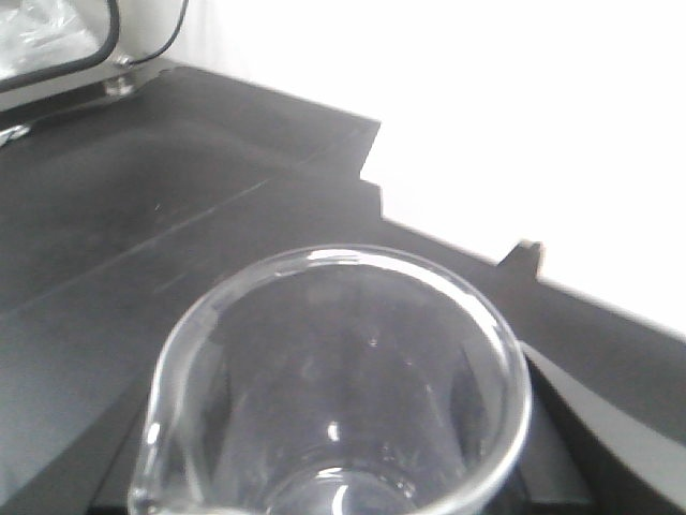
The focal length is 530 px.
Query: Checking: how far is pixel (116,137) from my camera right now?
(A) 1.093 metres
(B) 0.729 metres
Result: (B) 0.729 metres
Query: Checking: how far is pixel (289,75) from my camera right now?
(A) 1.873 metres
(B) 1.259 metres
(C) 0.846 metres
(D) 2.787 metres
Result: (C) 0.846 metres
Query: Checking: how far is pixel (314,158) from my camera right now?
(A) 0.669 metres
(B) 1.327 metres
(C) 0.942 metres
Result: (A) 0.669 metres
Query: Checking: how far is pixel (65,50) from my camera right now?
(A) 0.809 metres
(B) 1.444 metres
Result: (A) 0.809 metres
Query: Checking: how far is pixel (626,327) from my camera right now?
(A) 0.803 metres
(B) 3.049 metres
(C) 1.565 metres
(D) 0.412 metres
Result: (D) 0.412 metres
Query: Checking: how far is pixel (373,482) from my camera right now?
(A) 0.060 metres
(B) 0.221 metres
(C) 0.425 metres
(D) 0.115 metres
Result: (D) 0.115 metres
